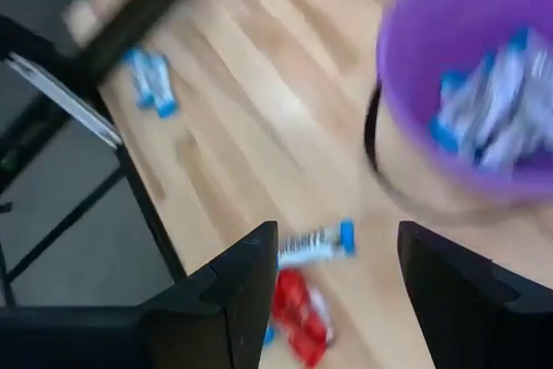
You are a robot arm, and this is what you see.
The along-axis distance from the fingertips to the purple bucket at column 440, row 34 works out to 19.5 centimetres.
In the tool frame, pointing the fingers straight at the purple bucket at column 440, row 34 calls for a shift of 9.0 centimetres right and 7.3 centimetres up.
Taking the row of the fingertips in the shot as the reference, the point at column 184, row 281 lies below it.
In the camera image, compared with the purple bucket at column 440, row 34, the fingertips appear lower.
